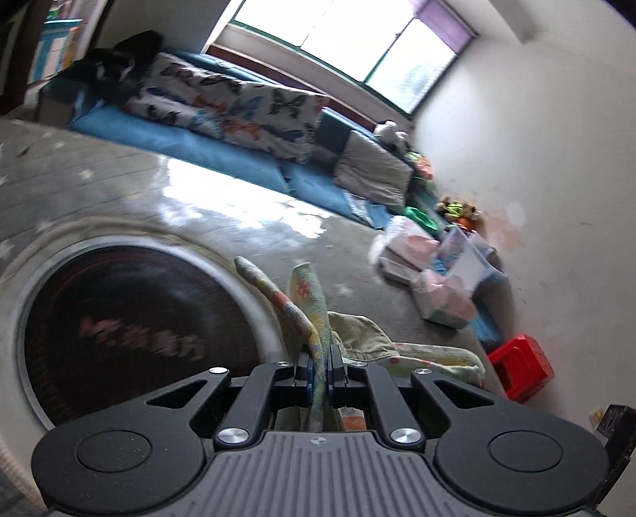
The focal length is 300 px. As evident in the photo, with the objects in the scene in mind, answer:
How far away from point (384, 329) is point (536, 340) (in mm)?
1585

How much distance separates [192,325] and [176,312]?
2.0cm

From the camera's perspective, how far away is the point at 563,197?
136.7cm

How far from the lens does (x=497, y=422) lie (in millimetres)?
58

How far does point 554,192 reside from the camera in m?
1.428

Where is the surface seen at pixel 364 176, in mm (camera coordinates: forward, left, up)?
(1973, -317, 739)

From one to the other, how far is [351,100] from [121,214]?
8.660 ft

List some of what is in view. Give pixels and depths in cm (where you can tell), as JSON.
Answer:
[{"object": "red stool", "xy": [521, 366], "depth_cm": 118.0}, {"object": "small pale green garment", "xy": [360, 338]}, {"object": "round black glass hob", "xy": [127, 330]}]

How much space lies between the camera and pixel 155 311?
0.243m

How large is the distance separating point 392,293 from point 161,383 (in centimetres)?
40.1

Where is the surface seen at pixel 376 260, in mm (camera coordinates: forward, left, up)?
(564, -109, 41)

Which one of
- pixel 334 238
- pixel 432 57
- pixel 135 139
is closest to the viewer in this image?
pixel 334 238

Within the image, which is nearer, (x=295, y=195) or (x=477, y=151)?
(x=295, y=195)

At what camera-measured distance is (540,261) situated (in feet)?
4.860

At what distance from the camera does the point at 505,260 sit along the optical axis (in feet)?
5.582

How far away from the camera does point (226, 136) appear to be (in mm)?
1448

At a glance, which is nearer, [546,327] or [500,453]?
[500,453]

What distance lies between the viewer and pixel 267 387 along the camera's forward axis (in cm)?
8.6
